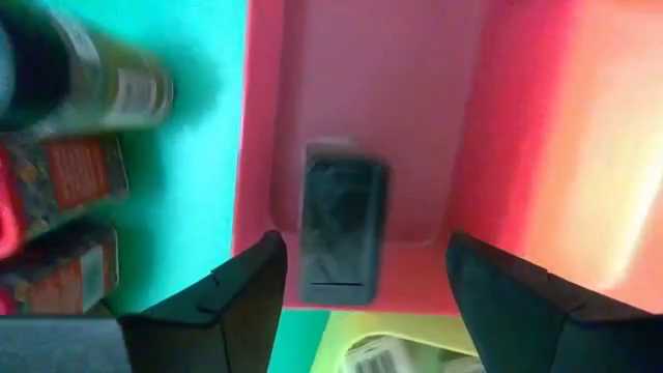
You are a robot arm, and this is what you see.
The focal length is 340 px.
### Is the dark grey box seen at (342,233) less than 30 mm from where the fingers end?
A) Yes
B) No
A) Yes

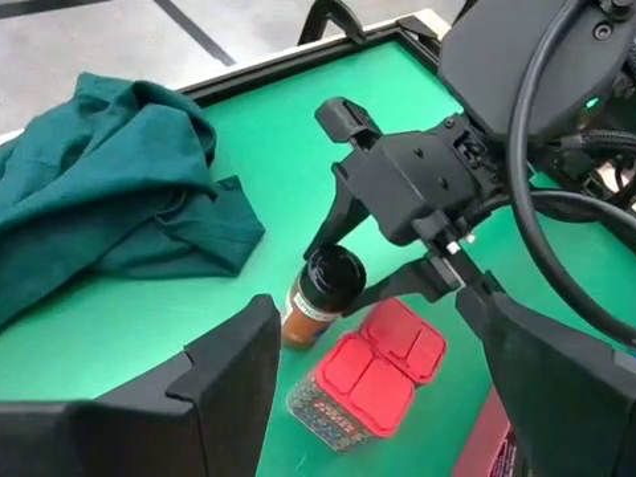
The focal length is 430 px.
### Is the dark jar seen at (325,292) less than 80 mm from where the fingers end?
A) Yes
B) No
B) No

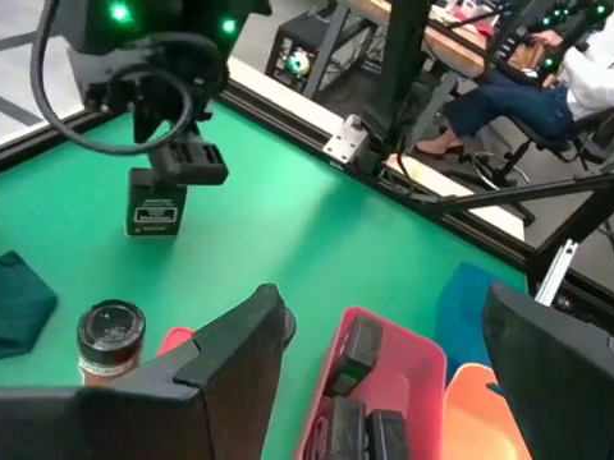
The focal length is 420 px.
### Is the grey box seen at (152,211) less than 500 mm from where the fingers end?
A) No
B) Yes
B) Yes

